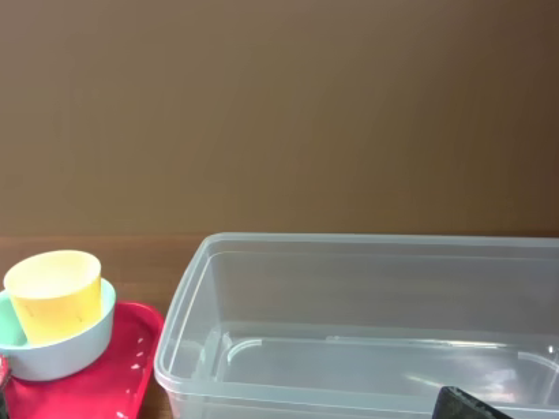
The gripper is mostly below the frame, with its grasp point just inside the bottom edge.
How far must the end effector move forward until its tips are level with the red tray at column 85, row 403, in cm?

About 18.9 cm, forward only.

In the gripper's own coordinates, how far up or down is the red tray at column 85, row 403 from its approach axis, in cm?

In the gripper frame, the vertical correction needed to align with the red tray at column 85, row 403 is 18.4 cm down.

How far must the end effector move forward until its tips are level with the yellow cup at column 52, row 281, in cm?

About 24.0 cm, forward only.

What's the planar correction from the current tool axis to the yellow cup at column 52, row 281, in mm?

The gripper should go 137 mm left and 105 mm down.

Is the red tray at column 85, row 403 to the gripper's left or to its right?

Left for the red tray at column 85, row 403.

